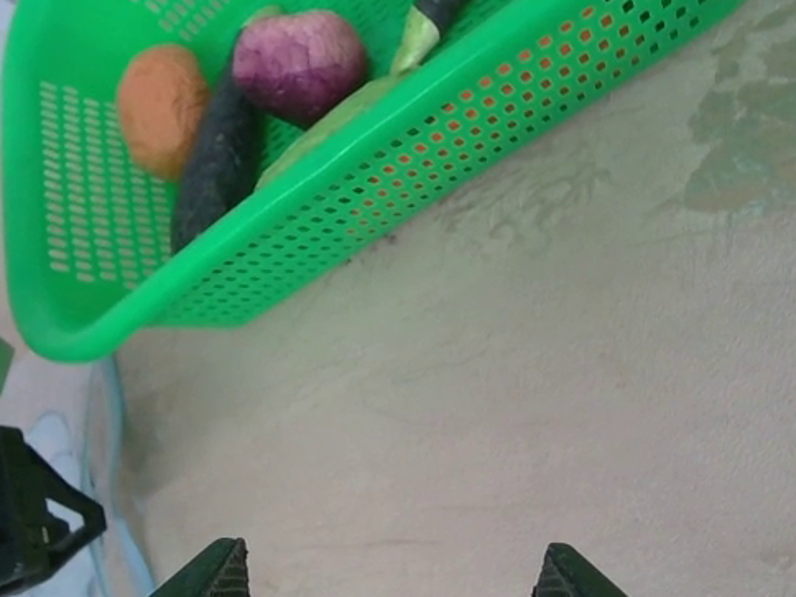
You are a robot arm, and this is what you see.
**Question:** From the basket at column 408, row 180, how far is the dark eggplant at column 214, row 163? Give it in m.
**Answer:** My estimate is 0.129m.

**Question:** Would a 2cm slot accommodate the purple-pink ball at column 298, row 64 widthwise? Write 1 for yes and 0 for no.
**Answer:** 0

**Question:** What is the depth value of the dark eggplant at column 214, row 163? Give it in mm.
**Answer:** About 335mm from the camera.

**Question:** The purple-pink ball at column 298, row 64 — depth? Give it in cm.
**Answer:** That's 28.9cm.

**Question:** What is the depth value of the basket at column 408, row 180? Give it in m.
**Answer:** Maybe 0.257m.

